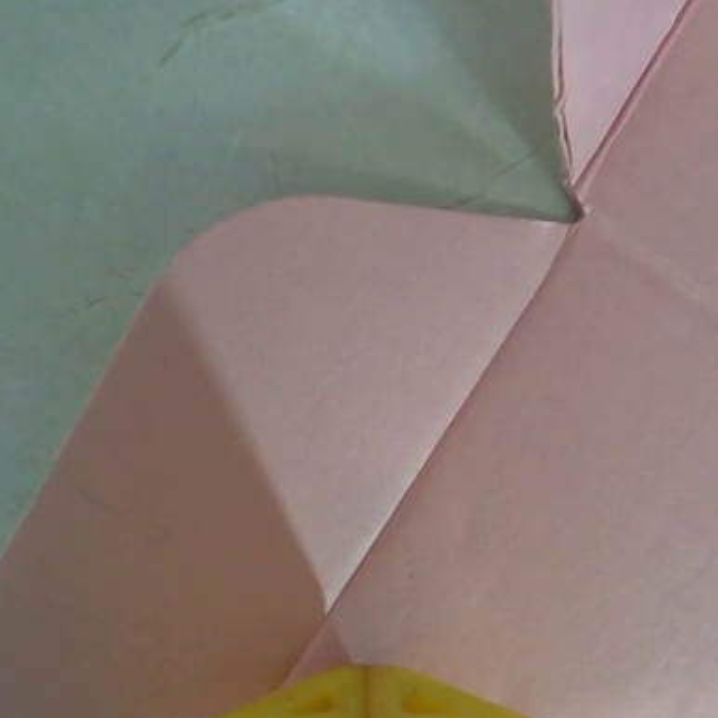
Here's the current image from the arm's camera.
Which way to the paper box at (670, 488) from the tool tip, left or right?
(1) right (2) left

1

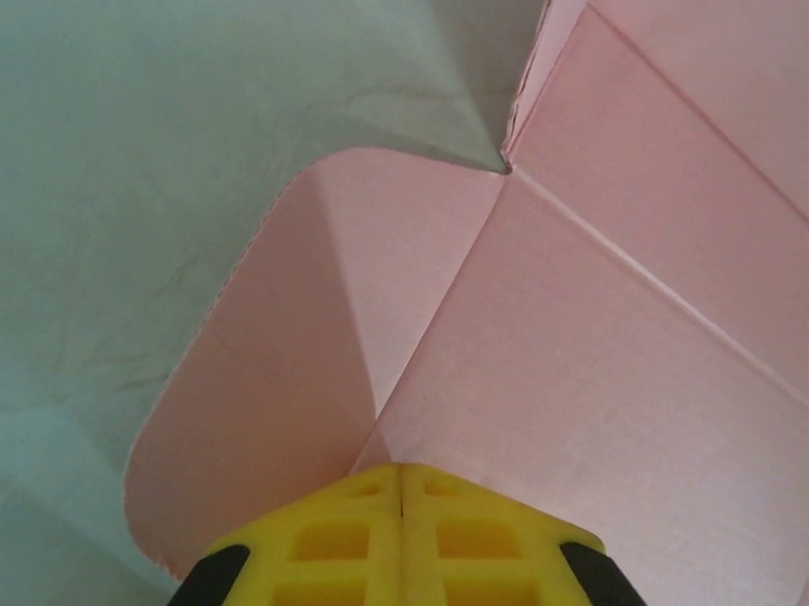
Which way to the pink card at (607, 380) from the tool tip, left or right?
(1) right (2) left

1

